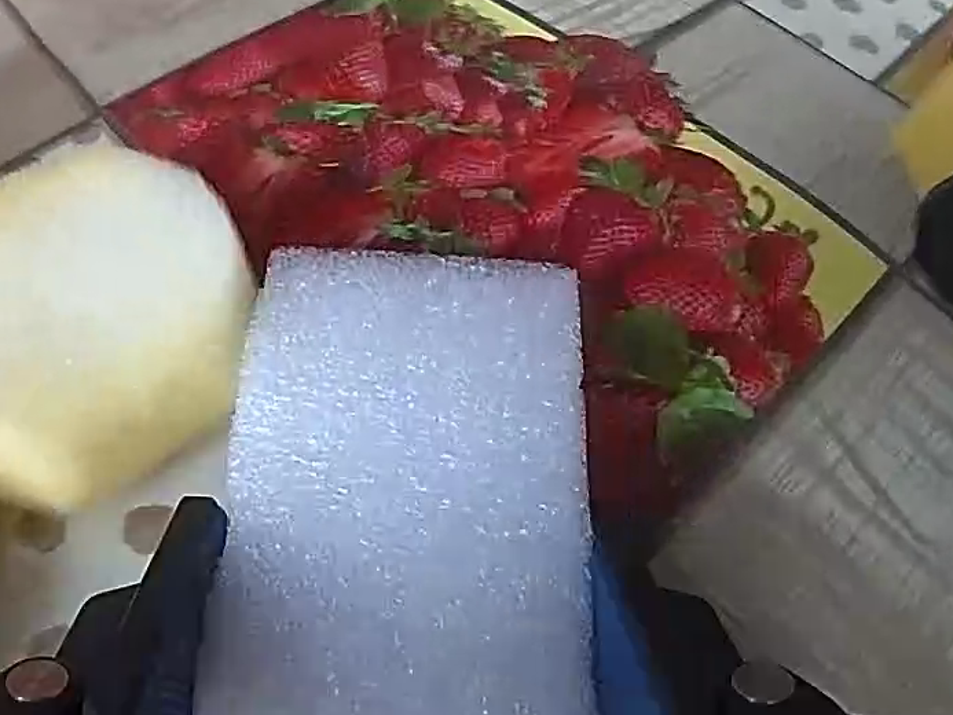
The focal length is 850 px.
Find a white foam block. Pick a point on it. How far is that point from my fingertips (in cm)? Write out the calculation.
Where the fingertips would meet: at (391, 542), depth ~ 13.1 cm
White foam block: at (392, 666), depth ~ 9.8 cm
Ahead = object depth - fingertip depth = 9.8 - 13.1 = -3.3 cm
Right of the fingertips ~ 0.0 cm
Down from the fingertips ~ 0.8 cm
Straight-line distance = sqrt(ahead**2 + right**2 + down**2) = sqrt((-3.3)**2 + 0.0**2 + 0.8**2) = 3.4 cm
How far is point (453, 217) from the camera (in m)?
0.168
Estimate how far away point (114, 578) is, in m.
0.122
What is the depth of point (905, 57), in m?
0.200
